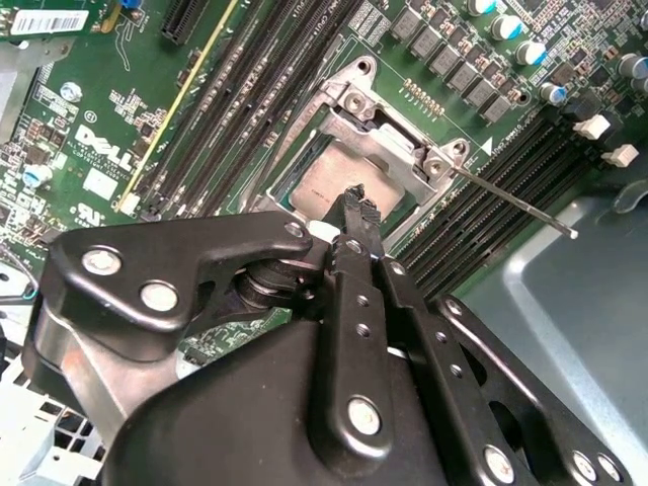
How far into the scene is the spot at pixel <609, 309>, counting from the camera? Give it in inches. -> Approximately 6.2 in
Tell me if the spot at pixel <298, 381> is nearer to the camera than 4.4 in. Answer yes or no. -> Yes
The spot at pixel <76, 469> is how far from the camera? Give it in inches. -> Approximately 6.9 in
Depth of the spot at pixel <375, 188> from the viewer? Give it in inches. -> Approximately 7.1 in
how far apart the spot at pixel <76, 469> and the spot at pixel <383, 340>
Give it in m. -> Approximately 0.171 m
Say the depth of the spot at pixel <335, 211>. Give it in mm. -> Approximately 160 mm
